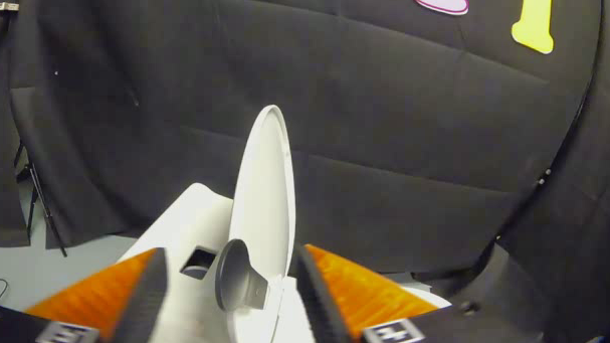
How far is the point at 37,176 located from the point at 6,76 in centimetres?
44.8

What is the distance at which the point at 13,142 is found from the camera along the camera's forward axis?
75.7 cm

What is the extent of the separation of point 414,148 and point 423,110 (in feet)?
0.419

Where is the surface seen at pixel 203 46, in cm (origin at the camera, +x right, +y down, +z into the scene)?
(-26.3, -37.5, 76.5)

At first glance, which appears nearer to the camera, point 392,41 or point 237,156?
point 392,41

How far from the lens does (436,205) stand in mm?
992

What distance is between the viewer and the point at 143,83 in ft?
2.708

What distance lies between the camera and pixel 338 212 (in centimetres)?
102.6

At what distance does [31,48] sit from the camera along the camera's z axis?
0.664 metres

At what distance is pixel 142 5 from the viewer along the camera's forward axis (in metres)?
0.689

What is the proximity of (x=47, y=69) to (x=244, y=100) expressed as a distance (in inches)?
26.71

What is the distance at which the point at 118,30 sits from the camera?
2.379 ft

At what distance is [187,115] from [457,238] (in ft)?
3.454

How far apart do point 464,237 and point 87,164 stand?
142.4 cm

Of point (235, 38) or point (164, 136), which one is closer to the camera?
point (235, 38)

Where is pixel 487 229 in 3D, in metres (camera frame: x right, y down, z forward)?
(0.695, 0.285, 1.054)

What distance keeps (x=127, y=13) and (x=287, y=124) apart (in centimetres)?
59.0

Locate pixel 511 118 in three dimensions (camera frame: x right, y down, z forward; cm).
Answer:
(63.5, -13.6, 81.9)

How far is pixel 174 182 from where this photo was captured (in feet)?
3.352

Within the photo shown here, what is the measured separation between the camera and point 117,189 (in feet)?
3.459
